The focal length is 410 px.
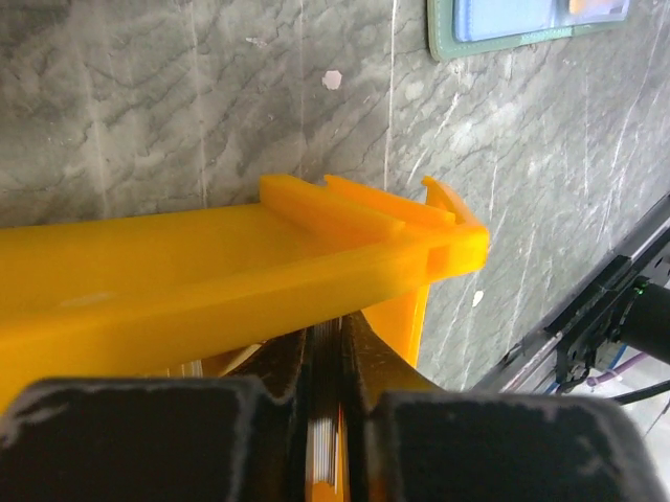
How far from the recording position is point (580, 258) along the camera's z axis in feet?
1.026

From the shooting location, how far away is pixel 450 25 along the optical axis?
159 mm

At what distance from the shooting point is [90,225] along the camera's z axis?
0.361 ft

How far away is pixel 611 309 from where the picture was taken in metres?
0.364

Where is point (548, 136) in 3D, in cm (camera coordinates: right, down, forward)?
(12.2, -6.7, 23.1)

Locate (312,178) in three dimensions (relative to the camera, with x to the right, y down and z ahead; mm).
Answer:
(-8, -28, 151)

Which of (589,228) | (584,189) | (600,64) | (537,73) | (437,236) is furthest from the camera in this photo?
(589,228)

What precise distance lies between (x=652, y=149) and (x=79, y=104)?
1.279 feet

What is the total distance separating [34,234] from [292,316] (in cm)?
7.7

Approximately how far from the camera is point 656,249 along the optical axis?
389 mm

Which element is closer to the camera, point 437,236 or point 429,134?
point 437,236

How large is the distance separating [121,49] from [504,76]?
16.5 centimetres

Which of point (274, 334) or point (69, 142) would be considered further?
point (69, 142)

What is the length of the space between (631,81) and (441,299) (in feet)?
0.655

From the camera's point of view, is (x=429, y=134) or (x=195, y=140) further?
(x=429, y=134)

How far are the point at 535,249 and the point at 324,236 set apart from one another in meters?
0.211

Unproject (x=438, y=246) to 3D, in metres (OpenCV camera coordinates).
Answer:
(0.020, -0.001, 0.081)

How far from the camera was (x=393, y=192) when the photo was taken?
0.177 meters

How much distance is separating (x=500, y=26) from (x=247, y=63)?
0.112 m

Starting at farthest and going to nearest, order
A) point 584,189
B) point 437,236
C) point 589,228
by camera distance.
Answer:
point 589,228 → point 584,189 → point 437,236

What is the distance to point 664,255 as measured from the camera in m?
0.398

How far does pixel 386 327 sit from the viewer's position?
0.506 ft

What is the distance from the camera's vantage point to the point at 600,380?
1.335ft
